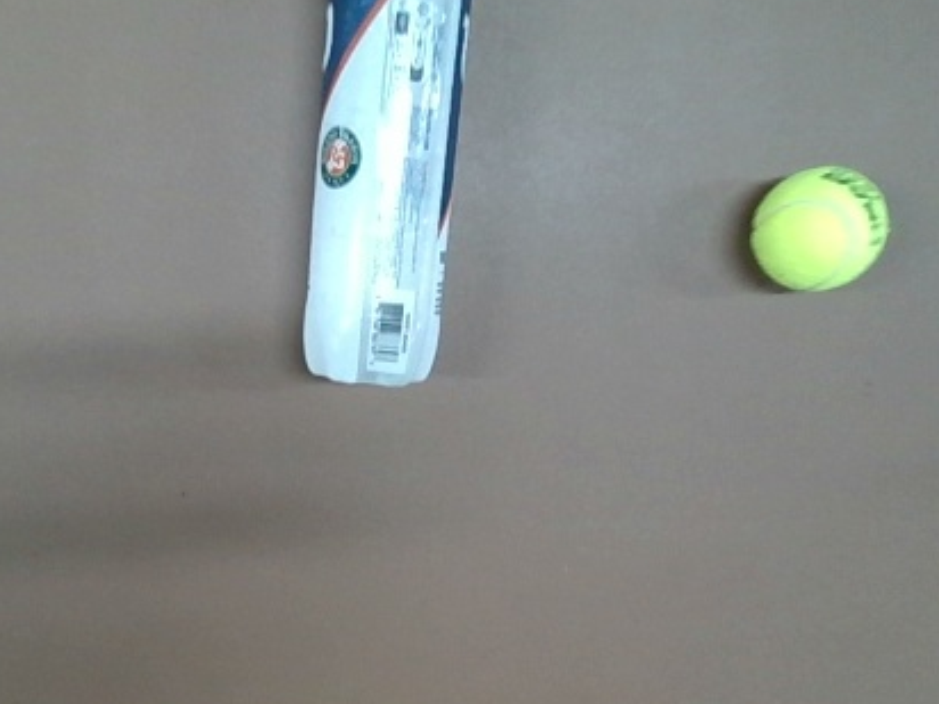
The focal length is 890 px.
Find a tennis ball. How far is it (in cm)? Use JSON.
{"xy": [821, 224], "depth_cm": 46.7}
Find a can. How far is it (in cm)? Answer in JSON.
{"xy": [395, 53], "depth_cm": 42.5}
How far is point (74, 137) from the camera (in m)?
0.50
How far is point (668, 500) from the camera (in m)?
0.56
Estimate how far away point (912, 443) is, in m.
0.55
